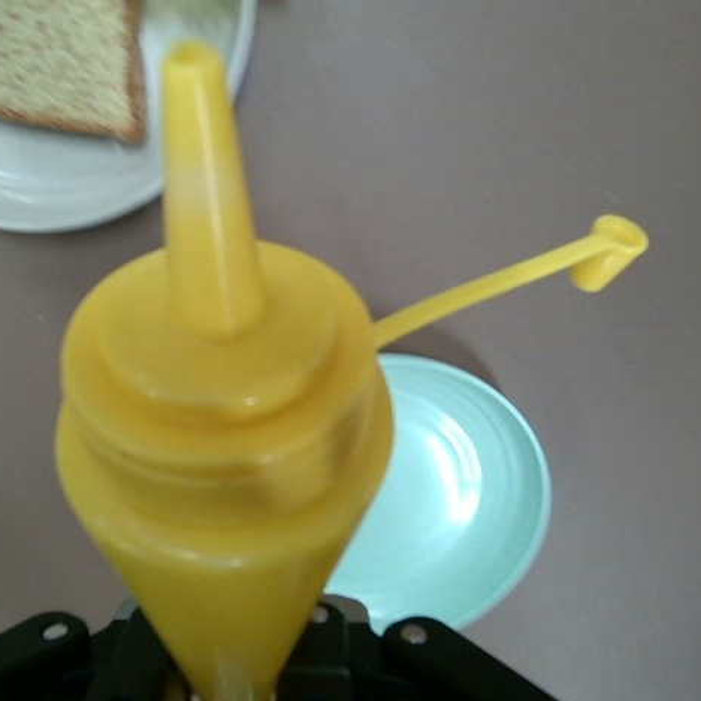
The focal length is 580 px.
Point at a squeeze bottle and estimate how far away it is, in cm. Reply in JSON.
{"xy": [224, 422], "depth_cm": 7.9}
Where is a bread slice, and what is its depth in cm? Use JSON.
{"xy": [45, 63], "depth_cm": 23.7}
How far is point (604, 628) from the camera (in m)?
0.399
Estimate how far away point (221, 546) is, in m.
0.083
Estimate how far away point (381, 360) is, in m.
0.286
